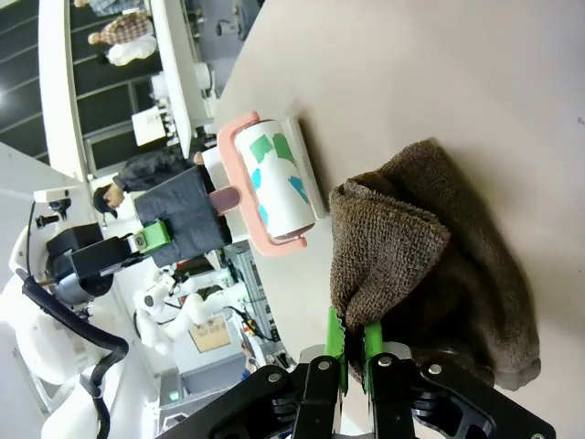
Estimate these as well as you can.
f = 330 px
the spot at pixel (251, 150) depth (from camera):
11.1 in
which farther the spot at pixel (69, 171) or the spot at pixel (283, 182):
The spot at pixel (69, 171)
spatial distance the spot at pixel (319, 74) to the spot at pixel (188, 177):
5.9 in
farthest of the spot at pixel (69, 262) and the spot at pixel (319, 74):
The spot at pixel (69, 262)
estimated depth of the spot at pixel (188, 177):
11.8 in
